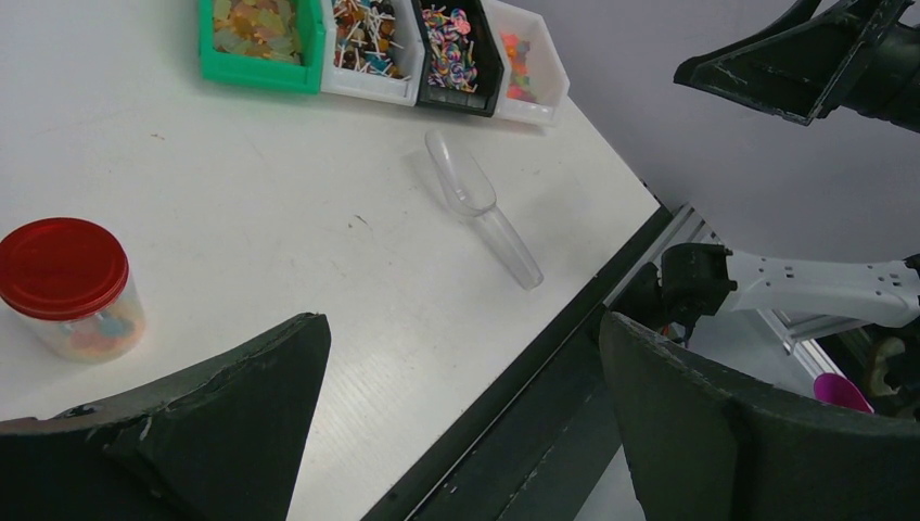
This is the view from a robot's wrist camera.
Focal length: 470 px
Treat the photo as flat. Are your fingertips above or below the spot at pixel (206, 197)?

below

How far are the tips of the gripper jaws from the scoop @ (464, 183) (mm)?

441 mm

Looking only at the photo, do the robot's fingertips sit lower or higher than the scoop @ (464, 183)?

lower

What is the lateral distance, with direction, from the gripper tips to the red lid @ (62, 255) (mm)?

243 mm to the left

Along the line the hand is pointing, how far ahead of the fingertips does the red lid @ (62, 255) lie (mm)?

101 mm

